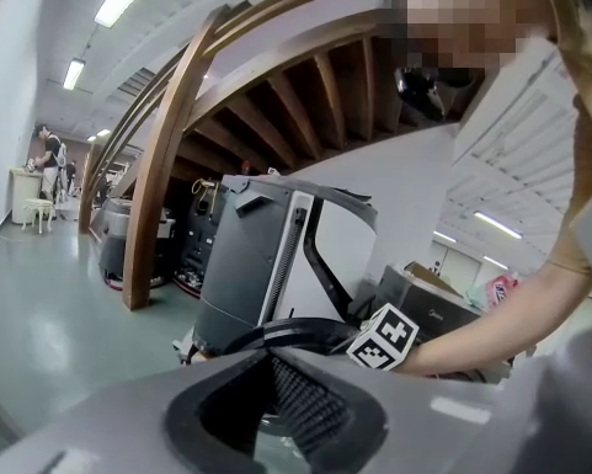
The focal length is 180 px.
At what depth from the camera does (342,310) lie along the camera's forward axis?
70.3 cm

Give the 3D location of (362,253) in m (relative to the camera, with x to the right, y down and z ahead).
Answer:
(0.256, 0.058, 0.704)

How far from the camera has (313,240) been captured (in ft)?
2.203

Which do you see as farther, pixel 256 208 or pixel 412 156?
pixel 412 156

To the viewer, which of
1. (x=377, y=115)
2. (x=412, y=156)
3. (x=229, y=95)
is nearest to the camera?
(x=229, y=95)

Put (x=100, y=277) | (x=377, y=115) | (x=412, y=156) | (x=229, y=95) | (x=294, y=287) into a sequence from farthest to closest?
(x=412, y=156), (x=377, y=115), (x=100, y=277), (x=229, y=95), (x=294, y=287)

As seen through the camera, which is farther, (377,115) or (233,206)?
(377,115)

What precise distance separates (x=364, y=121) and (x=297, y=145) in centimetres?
64.2

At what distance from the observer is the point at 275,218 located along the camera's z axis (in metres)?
0.681

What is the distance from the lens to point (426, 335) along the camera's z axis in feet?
1.467

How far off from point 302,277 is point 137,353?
0.971 m

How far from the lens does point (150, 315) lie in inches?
37.55

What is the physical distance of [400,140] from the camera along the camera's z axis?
171.5 centimetres

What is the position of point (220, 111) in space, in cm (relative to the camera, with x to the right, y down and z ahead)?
(-46.3, -85.0, 105.5)

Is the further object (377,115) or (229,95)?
(377,115)

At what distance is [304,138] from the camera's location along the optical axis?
150.8cm

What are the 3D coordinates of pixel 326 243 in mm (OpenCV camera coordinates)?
(111, 21, 672)

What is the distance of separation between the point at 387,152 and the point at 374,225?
1.450 metres

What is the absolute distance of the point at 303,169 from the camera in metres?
1.996

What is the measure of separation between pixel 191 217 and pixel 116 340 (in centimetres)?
112.3

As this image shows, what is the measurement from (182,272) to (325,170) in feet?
5.757

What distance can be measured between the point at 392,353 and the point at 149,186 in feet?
4.189

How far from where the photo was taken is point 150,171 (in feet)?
2.819
